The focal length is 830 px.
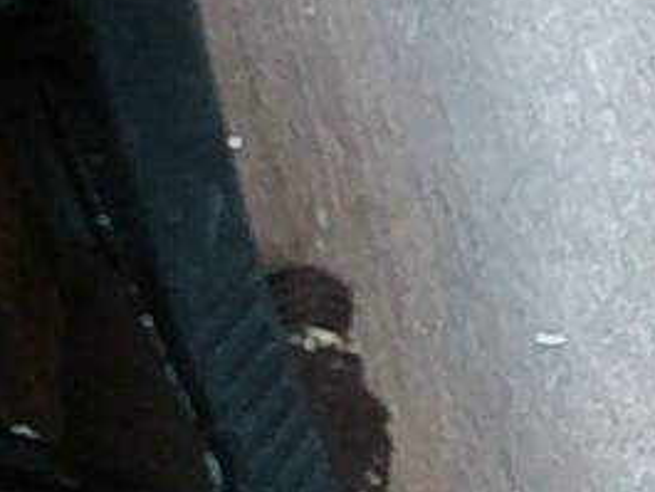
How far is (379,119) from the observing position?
0.10 meters

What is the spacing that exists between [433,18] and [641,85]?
0.03 metres

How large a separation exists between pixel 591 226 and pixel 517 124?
1.6 centimetres

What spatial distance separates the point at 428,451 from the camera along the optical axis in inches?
4.18

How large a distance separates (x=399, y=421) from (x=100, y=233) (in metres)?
0.06

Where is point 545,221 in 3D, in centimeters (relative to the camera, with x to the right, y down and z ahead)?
(2.8, -0.3, 10.5)

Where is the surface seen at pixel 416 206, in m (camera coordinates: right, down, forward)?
(0.011, -0.005, 0.105)

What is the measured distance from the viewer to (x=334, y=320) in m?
0.10

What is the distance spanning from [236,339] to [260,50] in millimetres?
49

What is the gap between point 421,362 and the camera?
106mm

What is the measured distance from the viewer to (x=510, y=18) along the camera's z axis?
0.344ft

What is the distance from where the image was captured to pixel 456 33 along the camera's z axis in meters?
0.10

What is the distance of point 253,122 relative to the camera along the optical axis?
10.6 cm

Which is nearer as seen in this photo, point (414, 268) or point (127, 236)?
point (127, 236)

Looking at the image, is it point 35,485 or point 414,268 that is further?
point 414,268

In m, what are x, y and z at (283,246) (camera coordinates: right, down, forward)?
(-0.006, 0.000, 0.106)

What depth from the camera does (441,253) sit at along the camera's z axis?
0.11 m

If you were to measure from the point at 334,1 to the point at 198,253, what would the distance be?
0.05 meters

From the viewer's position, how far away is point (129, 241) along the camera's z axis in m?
0.06

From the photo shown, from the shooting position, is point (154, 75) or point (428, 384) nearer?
point (154, 75)
